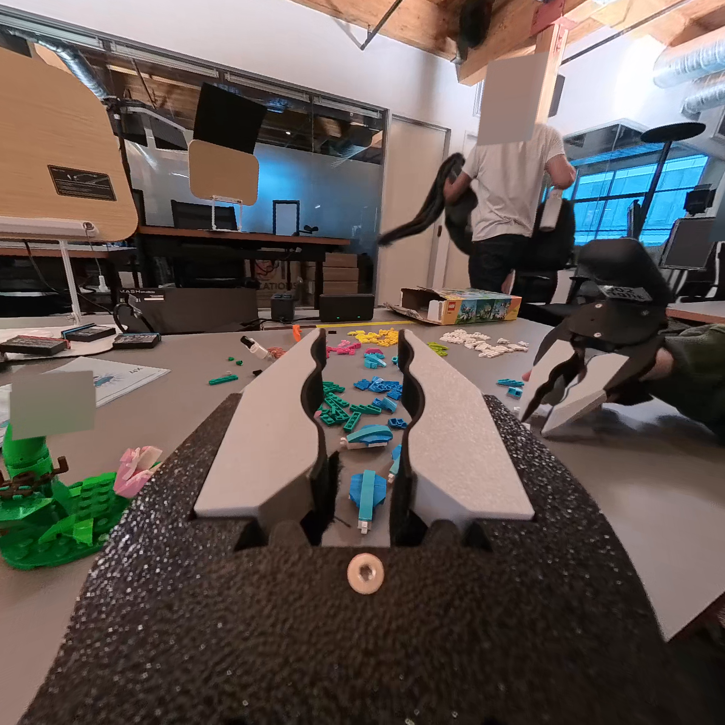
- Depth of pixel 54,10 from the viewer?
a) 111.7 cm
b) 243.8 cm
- b
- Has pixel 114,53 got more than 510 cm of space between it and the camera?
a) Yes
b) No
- b
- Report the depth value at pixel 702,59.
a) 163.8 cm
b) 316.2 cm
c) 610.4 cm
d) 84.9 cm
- b
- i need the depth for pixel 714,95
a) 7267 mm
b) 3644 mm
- b
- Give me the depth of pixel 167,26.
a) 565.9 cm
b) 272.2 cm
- b
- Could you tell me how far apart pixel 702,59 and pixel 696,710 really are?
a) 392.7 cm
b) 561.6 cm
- b
